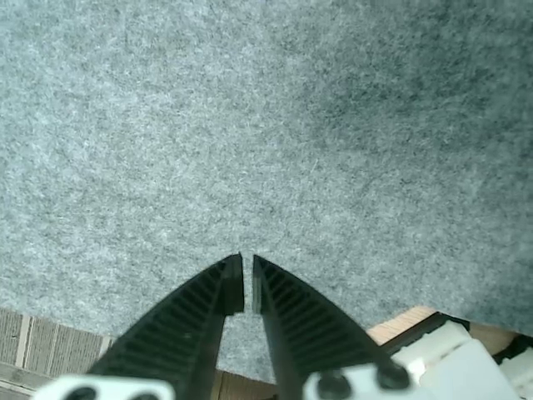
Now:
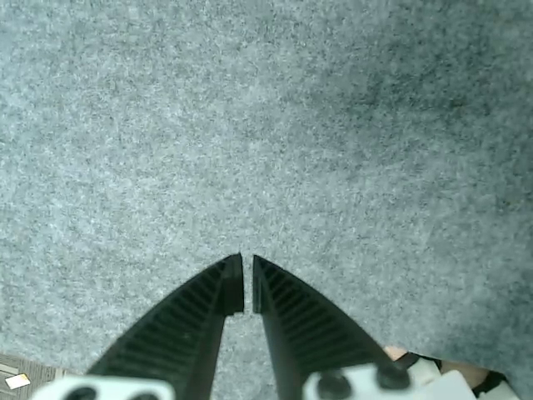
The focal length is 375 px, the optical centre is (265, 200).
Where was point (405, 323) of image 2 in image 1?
[440, 281]
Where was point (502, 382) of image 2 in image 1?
[529, 349]
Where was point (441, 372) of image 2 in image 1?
[470, 336]
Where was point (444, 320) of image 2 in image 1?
[482, 279]
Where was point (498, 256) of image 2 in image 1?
out of view
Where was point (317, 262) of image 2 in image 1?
[350, 209]
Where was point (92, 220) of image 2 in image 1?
[85, 143]
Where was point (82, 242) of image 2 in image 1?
[73, 170]
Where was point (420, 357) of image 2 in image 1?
[448, 320]
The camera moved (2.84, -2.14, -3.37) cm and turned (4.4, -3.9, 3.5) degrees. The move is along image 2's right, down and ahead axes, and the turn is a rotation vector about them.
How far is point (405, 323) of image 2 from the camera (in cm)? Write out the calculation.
Match in image 1: (440, 281)
Lens distortion: small
Without the rotation = (440, 281) rotated by (-4.4, 3.9, -3.5) degrees = (482, 303)
Disparity in x = 482 - 405 = 77 px
Pixels from centre = 482 - 265 = 217 px
Depth = (focal length * move right - pixels from centre * move ahead) / disparity = (375 * 2.84 - 217 * (-3.37)) / 77 = (1065 - (-731.29)) / 77 = 1796.29 / 77 = 23.3 cm
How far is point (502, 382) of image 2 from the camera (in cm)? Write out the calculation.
Match in image 1: (529, 349)
Lens distortion: small
Without the rotation = (529, 349) rotated by (-4.4, 3.9, -3.5) degrees = (590, 374)
Disparity in x = 590 - 502 = 88 px
Pixels from centre = 590 - 265 = 325 px
Depth = (focal length * move right - pixels from centre * move ahead) / disparity = (375 * 2.84 - 325 * (-3.37)) / 88 = (1065 - (-1095.25)) / 88 = 2160.25 / 88 = 24.5 cm
